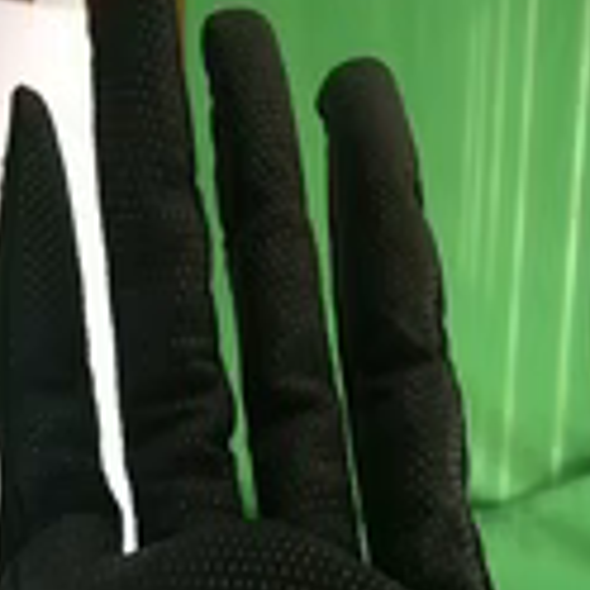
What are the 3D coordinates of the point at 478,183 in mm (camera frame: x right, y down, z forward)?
(391, -136, 1187)

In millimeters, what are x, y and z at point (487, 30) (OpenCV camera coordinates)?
(395, -308, 1138)

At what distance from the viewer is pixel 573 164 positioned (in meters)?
1.145

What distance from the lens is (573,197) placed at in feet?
3.790

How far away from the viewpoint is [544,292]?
1.193 metres

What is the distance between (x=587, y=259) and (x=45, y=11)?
46.12 inches

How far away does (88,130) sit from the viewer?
0.291 metres

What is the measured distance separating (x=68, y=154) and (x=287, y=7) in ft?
3.253

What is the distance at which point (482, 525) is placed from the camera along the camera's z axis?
1.289 metres

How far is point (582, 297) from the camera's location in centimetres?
118.1

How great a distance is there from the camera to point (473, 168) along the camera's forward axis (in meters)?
1.185

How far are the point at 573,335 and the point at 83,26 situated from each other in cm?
116.2

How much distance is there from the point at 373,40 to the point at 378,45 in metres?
0.012

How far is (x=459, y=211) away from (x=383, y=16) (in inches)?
11.48

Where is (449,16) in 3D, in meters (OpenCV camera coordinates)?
(0.321, -0.329, 1.150)

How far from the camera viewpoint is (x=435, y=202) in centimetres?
121.1

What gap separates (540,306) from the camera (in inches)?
47.15
